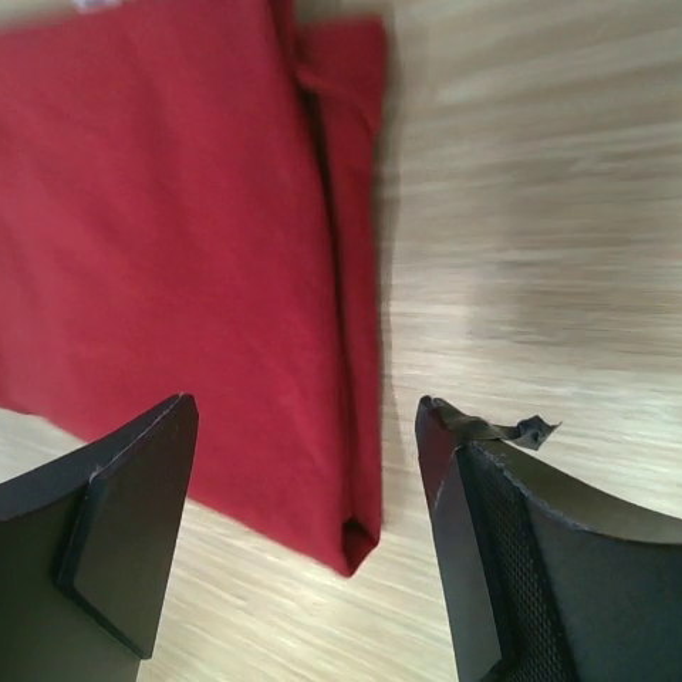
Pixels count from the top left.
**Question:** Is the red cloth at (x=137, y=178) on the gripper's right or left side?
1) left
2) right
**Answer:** 1)

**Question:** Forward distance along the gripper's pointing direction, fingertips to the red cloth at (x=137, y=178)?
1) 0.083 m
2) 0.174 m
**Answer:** 1)

